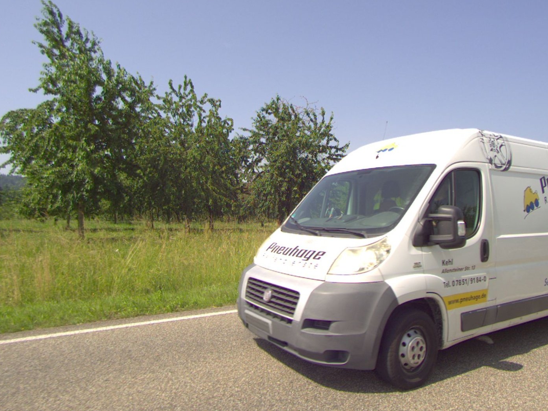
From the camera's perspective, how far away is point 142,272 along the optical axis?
8.79m

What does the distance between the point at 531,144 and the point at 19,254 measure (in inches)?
385

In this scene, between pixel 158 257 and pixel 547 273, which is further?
pixel 158 257

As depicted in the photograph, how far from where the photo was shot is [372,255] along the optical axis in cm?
453

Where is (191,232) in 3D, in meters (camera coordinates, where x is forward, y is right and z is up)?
(11.03, -2.37, -0.75)

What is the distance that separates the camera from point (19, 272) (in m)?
7.29

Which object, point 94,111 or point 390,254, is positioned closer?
point 390,254

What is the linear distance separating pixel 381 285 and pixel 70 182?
14239 millimetres

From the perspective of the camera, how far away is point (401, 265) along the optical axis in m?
4.14

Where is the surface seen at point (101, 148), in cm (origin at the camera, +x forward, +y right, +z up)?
(1532, -688, 219)

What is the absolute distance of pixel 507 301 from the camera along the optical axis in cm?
423

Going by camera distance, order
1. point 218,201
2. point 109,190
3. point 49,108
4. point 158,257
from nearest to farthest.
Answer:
point 158,257 → point 109,190 → point 49,108 → point 218,201

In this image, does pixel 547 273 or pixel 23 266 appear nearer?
pixel 547 273

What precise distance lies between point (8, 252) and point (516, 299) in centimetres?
948

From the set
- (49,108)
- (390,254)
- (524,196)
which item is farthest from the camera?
(49,108)

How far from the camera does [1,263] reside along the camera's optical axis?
788 centimetres

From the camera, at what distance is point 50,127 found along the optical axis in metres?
15.8

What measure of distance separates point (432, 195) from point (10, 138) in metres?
14.8

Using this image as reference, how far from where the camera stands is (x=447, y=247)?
13.4 ft

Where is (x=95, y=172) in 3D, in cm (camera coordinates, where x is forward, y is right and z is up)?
(1271, -594, 104)

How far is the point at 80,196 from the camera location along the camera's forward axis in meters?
14.0

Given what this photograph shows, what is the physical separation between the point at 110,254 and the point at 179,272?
69.4 inches

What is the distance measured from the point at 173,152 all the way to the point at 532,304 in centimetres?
1440
